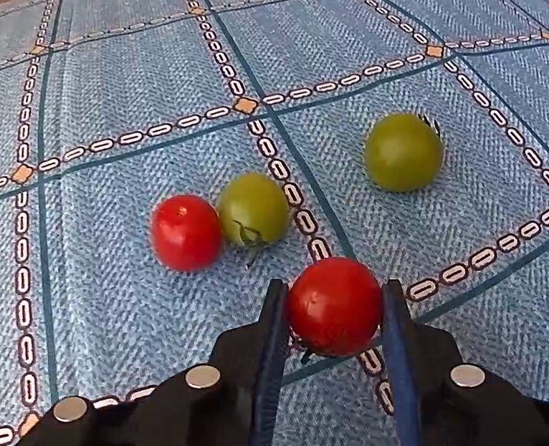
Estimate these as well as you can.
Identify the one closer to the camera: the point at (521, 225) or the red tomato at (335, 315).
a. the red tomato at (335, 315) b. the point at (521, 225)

a

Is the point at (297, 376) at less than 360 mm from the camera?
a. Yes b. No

a

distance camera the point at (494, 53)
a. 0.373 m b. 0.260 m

b

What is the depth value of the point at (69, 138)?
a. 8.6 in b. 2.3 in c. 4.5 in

a

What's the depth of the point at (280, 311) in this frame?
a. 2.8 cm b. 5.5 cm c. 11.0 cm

c

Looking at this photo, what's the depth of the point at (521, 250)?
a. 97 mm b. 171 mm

b

